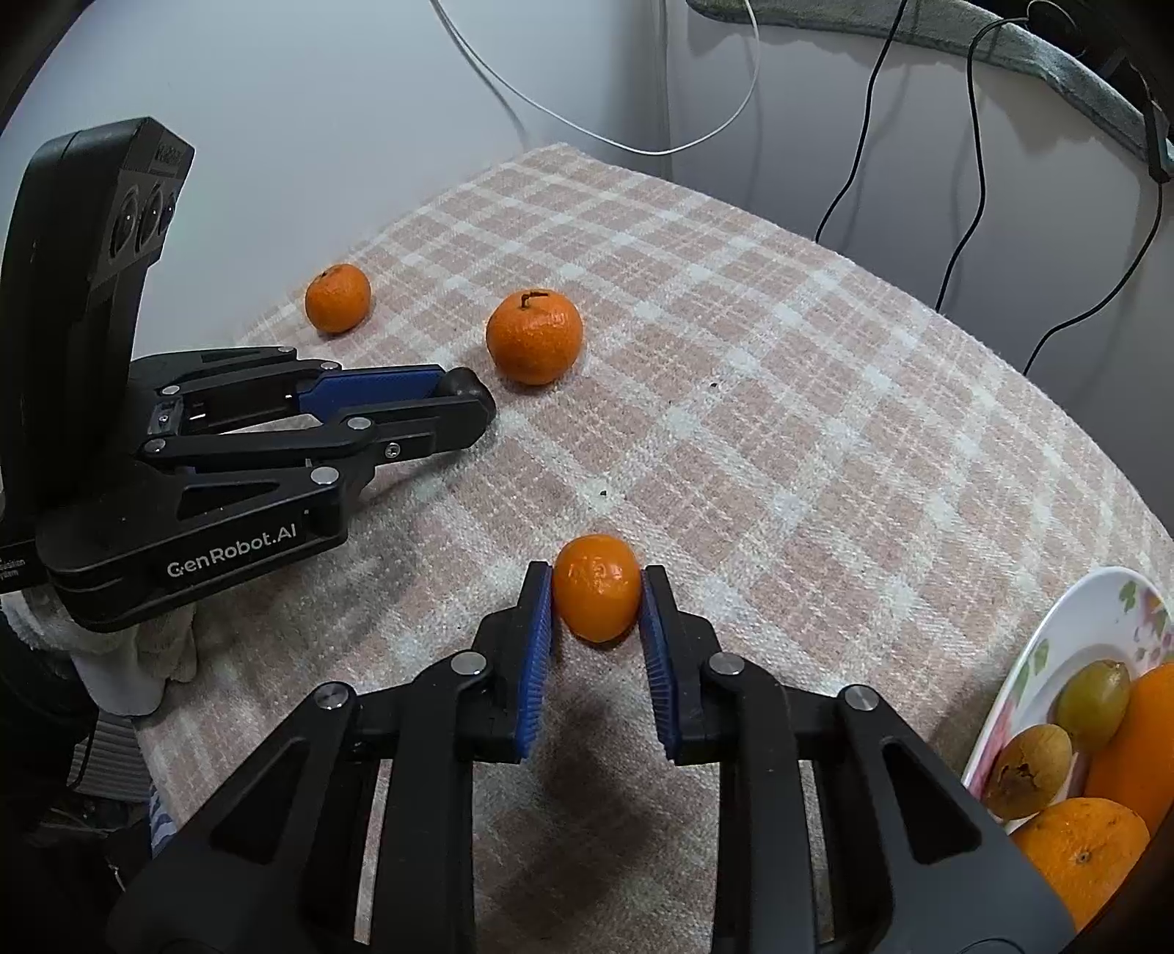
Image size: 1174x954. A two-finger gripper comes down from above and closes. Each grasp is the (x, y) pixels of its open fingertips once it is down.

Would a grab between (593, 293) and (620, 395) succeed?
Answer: No

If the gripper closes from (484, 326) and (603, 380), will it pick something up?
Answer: Yes

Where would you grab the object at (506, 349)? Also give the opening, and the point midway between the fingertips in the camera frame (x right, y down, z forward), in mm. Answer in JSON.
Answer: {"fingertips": [[467, 369], [609, 331]], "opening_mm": 58, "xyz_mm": [-20, -45, 172]}

